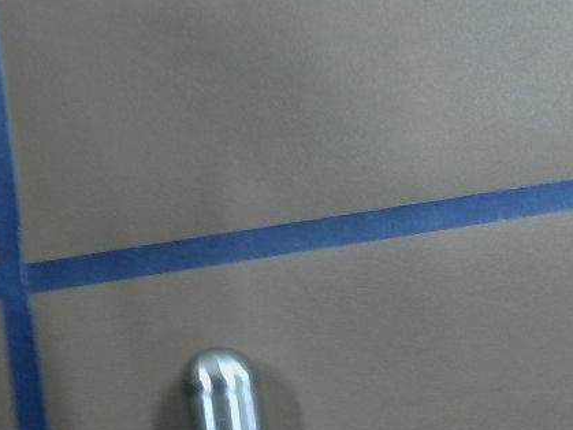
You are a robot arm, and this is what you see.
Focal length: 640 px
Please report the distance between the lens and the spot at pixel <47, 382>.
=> Around 193 millimeters.
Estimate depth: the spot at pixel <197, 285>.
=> Around 200 millimeters.
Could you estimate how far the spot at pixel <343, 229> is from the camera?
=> Around 206 millimeters.
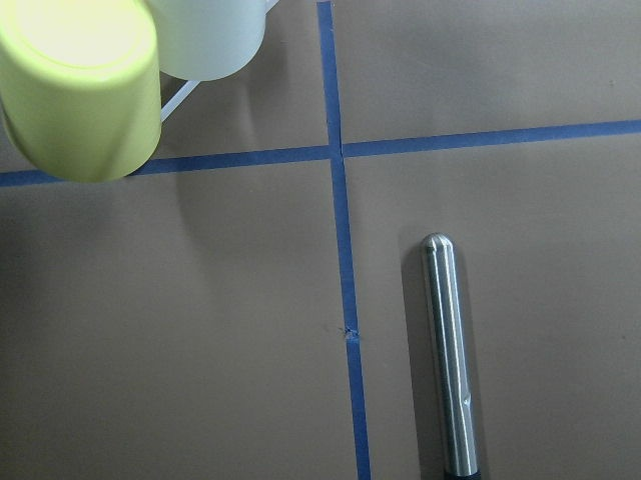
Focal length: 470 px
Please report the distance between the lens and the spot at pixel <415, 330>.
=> Around 341 millimeters.
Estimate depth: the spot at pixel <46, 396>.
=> Around 330 millimeters.
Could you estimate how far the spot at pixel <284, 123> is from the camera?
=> Around 327 millimeters.
